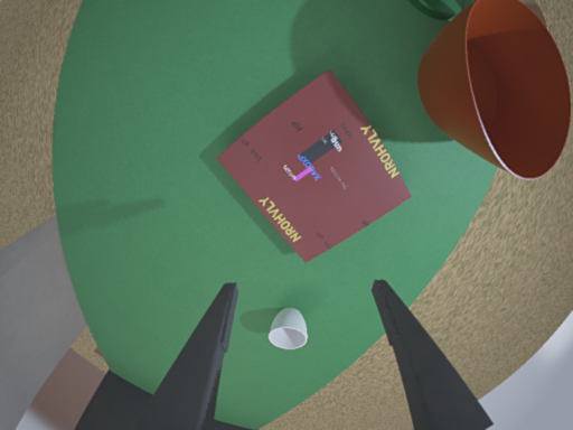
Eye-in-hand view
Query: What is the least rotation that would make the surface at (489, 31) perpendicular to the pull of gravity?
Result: 79 deg
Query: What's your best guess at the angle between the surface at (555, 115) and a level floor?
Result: 86 deg
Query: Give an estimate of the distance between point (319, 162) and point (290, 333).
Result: 28.5 cm
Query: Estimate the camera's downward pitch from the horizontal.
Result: 66 deg
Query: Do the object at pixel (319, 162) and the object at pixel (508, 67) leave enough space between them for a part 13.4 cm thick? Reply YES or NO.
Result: NO
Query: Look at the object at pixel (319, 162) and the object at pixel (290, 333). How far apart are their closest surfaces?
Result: 10.5 cm
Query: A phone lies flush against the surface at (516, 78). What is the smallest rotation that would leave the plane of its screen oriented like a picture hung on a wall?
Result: 11 deg
